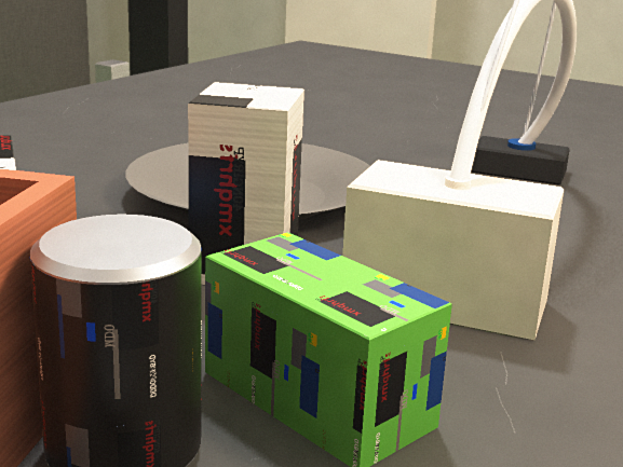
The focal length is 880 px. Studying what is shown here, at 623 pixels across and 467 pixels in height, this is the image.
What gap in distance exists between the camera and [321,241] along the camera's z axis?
700 mm

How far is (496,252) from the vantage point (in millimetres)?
544

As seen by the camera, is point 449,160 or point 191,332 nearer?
point 191,332

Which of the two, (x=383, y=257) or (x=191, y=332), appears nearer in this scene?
(x=191, y=332)

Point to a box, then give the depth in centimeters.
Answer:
[243, 165], 57.7 centimeters

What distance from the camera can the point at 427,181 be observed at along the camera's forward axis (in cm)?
57.7

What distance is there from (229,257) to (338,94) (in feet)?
2.528

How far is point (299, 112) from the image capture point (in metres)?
0.610

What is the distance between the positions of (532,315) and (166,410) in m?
0.257

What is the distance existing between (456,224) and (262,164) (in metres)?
0.131

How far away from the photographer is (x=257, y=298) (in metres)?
0.450

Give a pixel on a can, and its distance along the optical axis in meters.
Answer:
[118, 347], 0.370 meters

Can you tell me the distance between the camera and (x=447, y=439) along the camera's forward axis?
1.481 feet

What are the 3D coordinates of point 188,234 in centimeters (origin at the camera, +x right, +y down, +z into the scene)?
(-5.6, 0.0, 40.1)

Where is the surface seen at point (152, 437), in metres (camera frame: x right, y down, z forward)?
(-0.070, 0.090, 0.392)

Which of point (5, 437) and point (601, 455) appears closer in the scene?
point (5, 437)

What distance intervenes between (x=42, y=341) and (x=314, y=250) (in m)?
0.163

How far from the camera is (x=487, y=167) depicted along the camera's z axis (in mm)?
886

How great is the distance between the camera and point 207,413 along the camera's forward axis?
0.464m
